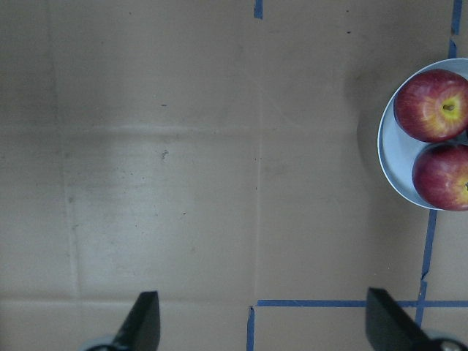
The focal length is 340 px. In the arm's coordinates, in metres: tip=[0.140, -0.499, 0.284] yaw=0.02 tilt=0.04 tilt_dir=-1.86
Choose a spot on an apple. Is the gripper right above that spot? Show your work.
Apple: at (431, 102)
Spot straight below the gripper: (248, 191)
Error right in the image ≈ 0.188 m
Error up in the image ≈ 0.105 m
Image right, in the arm's axes = (cos(yaw), sin(yaw)) = (cos(0.02), sin(0.02)) = (1.000, 0.020)
Image up, in the arm's axes = (-sin(yaw), cos(yaw)) = (-0.020, 1.000)
Move = error right * image right + error up * image up = 0.188 * (1.000, 0.020) + 0.105 * (-0.020, 1.000) = (0.186, 0.109) m
Goal = tip + move = (0.140, -0.499) + (0.186, 0.109) = (0.326, -0.390) m
Distance to move = sqrt(0.186^2 + 0.109^2) = 0.216 m
Lined up (within 0.02 m)? 0.216 >= 0.02, so no
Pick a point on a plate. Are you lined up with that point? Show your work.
Plate: at (398, 149)
Spot straight below the gripper: (248, 191)
Error right in the image ≈ 0.185 m
Error up in the image ≈ 0.053 m
Image right, in the arm's axes = (cos(yaw), sin(yaw)) = (cos(0.02), sin(0.02)) = (1.000, 0.020)
Image up, in the arm's axes = (-sin(yaw), cos(yaw)) = (-0.020, 1.000)
Move = error right * image right + error up * image up = 0.185 * (1.000, 0.020) + 0.053 * (-0.020, 1.000) = (0.184, 0.057) m
Goal = tip + move = (0.140, -0.499) + (0.184, 0.057) = (0.324, -0.442) m
Distance to move = sqrt(0.184^2 + 0.057^2) = 0.193 m
Lined up (within 0.02 m)? 0.193 >= 0.02, so no
